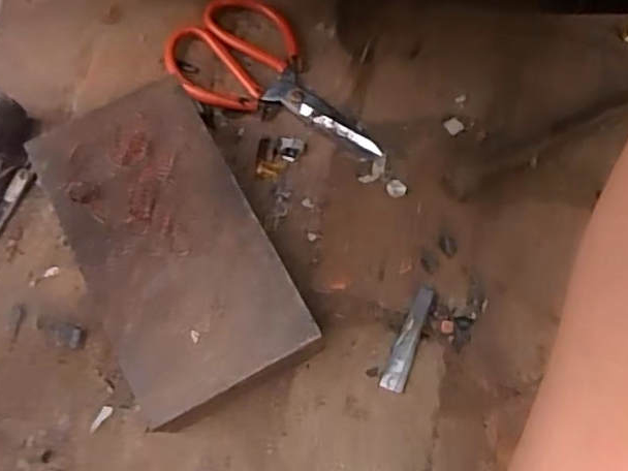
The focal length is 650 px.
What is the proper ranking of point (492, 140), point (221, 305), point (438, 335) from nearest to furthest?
point (221, 305)
point (438, 335)
point (492, 140)

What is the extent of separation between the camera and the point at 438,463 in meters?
0.437

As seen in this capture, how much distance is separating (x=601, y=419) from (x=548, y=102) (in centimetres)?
33.2

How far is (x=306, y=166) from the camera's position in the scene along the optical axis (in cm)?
51.7

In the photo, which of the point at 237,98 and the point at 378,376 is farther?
the point at 237,98

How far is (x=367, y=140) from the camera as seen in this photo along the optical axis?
52.1cm

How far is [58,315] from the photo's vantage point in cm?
48.8

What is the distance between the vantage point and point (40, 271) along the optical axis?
507 millimetres

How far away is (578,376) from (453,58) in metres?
0.357

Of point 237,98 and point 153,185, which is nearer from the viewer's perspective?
point 153,185

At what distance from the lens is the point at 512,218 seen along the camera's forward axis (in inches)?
19.23

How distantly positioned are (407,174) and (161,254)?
198 millimetres

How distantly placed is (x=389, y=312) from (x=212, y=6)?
0.301 metres

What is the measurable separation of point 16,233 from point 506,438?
396 mm

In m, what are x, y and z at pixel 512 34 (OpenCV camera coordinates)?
(0.171, -0.172, 0.550)

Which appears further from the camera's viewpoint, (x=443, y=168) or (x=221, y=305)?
(x=443, y=168)

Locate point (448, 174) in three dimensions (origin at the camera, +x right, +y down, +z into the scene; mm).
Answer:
(103, -47, 494)

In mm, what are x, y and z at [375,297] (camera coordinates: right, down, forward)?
(45, 46, 478)

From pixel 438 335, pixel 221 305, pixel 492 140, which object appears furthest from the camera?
pixel 492 140

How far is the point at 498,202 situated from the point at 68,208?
31.1 centimetres

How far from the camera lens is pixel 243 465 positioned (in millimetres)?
444

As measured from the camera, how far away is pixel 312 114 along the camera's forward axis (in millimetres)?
527

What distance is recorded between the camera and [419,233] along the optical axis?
0.489 metres
